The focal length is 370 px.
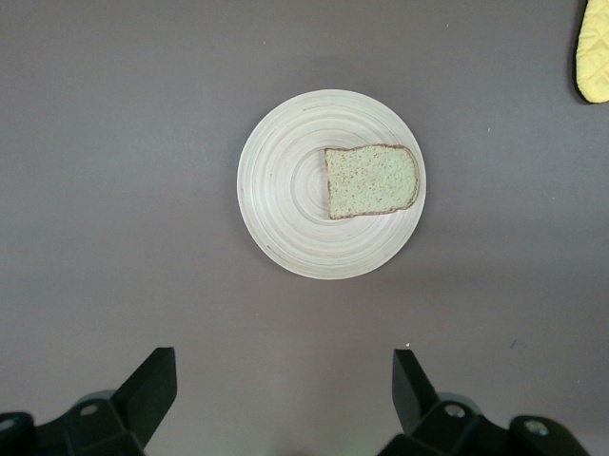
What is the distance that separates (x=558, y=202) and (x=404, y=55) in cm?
35.7

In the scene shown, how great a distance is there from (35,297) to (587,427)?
3.408ft

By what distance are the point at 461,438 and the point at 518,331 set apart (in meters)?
0.66

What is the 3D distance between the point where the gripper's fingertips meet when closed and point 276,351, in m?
0.53

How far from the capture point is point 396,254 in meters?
0.64

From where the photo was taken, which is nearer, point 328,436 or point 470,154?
point 470,154

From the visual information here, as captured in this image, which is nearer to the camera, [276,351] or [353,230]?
[353,230]

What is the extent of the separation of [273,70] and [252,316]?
0.42 meters

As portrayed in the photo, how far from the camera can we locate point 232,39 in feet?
1.97

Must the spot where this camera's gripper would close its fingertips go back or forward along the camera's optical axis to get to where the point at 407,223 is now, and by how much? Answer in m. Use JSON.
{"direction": "forward", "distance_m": 0.431}

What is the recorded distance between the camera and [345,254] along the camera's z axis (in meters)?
0.62

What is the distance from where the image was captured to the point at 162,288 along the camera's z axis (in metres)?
0.66

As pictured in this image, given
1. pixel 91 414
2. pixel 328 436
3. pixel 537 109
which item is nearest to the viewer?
pixel 91 414

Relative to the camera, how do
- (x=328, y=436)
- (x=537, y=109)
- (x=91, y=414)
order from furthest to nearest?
(x=328, y=436), (x=537, y=109), (x=91, y=414)

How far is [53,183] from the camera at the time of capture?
25.15 inches

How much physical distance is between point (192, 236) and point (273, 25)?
0.38 m

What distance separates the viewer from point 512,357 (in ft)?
2.16

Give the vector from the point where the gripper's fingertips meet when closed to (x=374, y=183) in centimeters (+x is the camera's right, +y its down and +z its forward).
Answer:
(11.6, -13.9, 42.0)

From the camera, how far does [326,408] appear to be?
0.68 meters

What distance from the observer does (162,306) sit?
66.4cm

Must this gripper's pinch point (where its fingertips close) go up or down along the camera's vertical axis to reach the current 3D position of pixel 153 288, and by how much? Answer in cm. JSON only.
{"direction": "down", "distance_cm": 3.9}

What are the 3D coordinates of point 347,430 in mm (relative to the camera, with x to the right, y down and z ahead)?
(76, 374, 688)

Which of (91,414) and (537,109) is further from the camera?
(537,109)

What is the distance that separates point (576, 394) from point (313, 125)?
26.44 inches

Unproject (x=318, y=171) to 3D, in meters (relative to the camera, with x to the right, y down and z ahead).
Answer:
(0.018, -0.101, 0.616)

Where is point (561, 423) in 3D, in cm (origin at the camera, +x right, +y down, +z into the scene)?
(46.7, 35.2, 67.2)

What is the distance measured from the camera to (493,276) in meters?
0.64
